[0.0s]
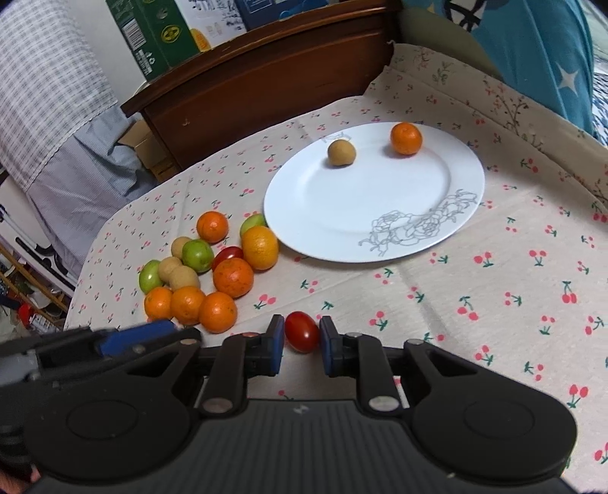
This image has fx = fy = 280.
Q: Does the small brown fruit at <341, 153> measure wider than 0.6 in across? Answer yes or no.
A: Yes
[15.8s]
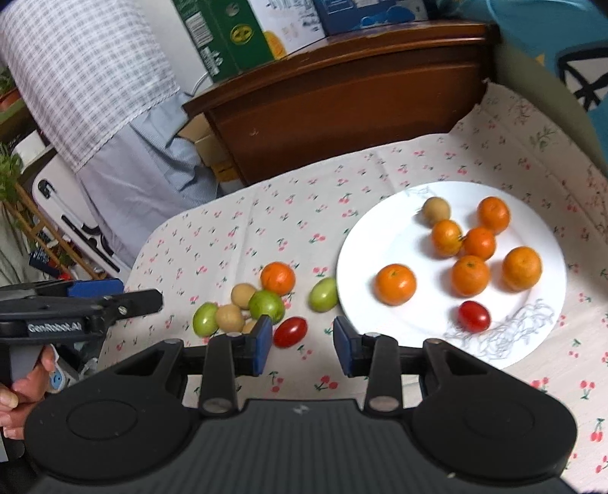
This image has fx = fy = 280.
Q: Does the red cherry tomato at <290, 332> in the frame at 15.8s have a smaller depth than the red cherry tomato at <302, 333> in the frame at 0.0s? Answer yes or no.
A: No
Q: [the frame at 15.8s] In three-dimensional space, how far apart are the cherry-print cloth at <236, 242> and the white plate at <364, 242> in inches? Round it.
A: 7
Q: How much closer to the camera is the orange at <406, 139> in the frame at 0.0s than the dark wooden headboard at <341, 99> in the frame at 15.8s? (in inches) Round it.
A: 5
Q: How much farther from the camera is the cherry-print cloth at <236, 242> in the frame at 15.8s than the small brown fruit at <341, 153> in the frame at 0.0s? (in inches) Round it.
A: 3
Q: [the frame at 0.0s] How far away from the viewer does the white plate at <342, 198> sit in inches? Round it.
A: 10
